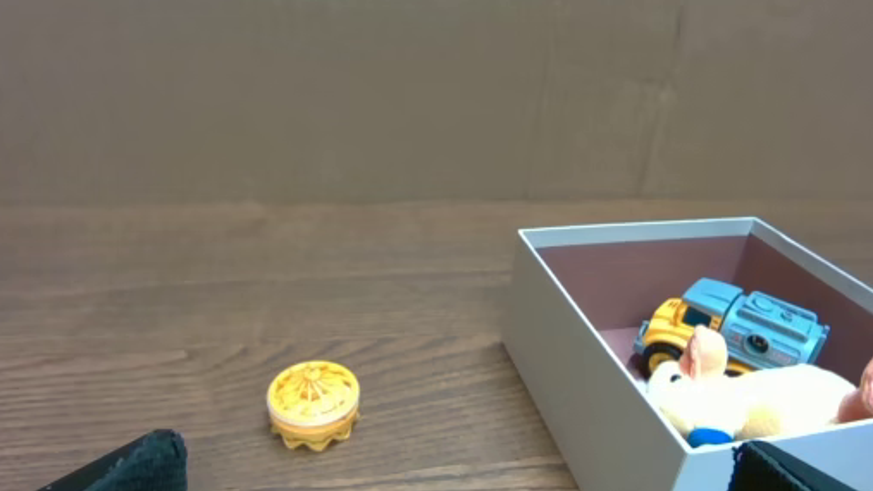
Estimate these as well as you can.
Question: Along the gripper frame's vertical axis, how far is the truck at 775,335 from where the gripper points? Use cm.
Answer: Down 11.1 centimetres

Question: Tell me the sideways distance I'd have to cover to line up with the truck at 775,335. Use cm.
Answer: Right 18.6 centimetres

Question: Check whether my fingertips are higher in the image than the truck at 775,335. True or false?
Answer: False

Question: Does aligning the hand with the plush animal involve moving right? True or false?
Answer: True

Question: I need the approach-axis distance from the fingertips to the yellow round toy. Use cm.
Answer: 17.5 centimetres

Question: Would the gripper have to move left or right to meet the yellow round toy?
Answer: Left

